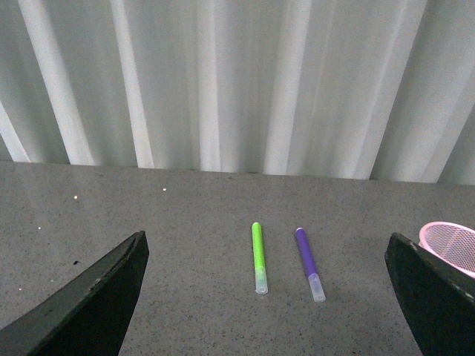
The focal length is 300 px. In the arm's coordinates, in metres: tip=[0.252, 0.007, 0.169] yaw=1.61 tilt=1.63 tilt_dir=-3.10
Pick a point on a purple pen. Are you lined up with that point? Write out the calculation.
Purple pen: pixel (306, 252)
Spot straight below the gripper: below the image
Offset right in the image ≈ 0.103 m
Offset up in the image ≈ 0.277 m
Image right, in the arm's axes = (cos(yaw), sin(yaw)) = (cos(1.61), sin(1.61)) = (-0.039, 0.999)
Image up, in the arm's axes = (-sin(yaw), cos(yaw)) = (-0.999, -0.039)
Move = offset right × image right + offset up × image up = 0.103 × (-0.039, 0.999) + 0.277 × (-0.999, -0.039) = (-0.281, 0.092) m
New position = tip + move = (0.252, 0.007) + (-0.281, 0.092) = (-0.029, 0.099) m
Length of the move = √((-0.281)² + 0.092²) = 0.296 m
Lined up (within 0.02 m)? 0.296 ≥ 0.02, so no
